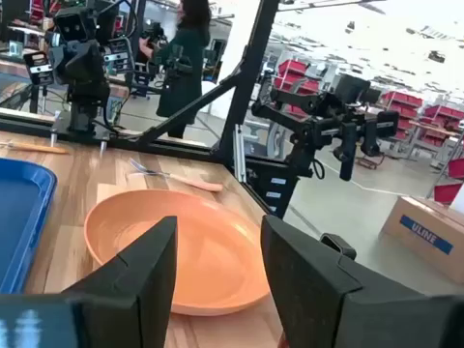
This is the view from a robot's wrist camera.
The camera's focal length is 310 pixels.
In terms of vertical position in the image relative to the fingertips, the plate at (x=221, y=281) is further down.
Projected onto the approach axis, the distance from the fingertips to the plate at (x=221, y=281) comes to 219 millimetres.
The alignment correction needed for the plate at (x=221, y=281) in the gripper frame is 22 millimetres right and 196 millimetres down.
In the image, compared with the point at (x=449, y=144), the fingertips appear lower.
